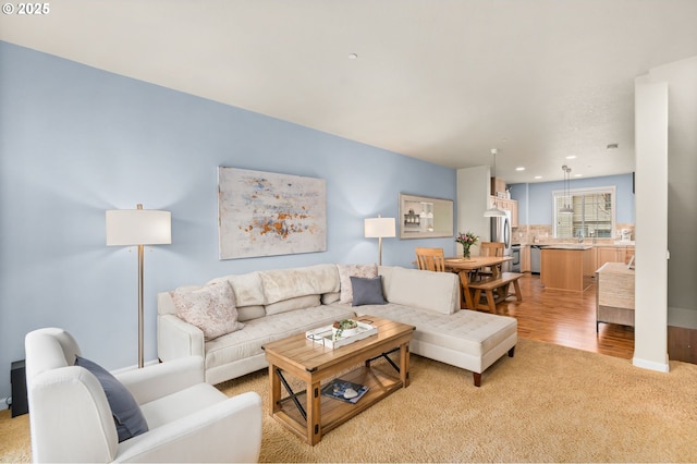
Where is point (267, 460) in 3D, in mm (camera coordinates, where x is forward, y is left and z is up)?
(1859, 460, -1295)

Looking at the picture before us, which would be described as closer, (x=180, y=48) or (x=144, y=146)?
(x=180, y=48)

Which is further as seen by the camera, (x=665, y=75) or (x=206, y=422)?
(x=665, y=75)

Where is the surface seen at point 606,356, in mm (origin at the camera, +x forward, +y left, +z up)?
(3254, -2558, -1238)

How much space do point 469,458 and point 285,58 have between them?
2995 millimetres

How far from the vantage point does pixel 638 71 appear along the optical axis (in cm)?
284

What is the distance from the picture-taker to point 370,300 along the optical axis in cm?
377

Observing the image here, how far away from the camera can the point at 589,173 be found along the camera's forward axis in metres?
7.84

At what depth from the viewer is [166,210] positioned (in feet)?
10.1

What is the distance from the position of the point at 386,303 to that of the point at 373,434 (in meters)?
1.86

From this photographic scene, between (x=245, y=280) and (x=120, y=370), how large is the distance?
1267mm

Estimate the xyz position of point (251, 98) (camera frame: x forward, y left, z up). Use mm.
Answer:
(3375, 1004, 1374)

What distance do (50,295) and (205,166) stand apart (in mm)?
1660

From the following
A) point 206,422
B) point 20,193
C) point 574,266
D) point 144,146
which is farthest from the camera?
point 574,266

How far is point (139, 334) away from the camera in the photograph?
2.67 m

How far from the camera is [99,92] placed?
2752 millimetres

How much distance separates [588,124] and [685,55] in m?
1.68

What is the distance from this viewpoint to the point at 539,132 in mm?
4527

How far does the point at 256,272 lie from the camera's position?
3.50 m

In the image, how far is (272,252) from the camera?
152 inches

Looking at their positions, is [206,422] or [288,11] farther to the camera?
[288,11]

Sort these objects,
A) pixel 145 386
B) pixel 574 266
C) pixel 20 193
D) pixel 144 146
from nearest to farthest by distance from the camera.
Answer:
pixel 145 386, pixel 20 193, pixel 144 146, pixel 574 266

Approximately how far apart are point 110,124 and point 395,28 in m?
2.47
